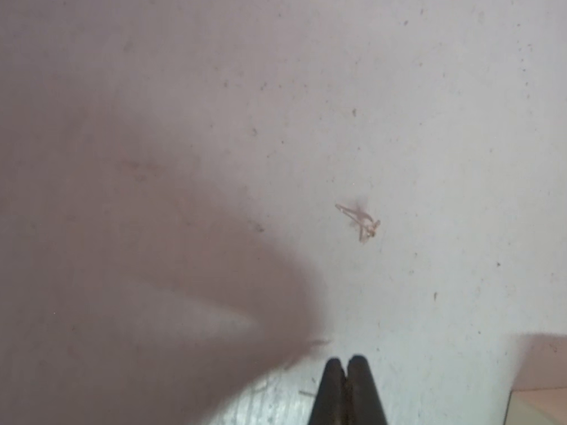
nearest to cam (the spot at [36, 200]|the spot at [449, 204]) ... the spot at [36, 200]
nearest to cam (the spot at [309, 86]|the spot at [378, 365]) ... the spot at [309, 86]
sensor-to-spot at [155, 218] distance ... 86 millimeters
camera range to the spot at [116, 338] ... 88 millimeters
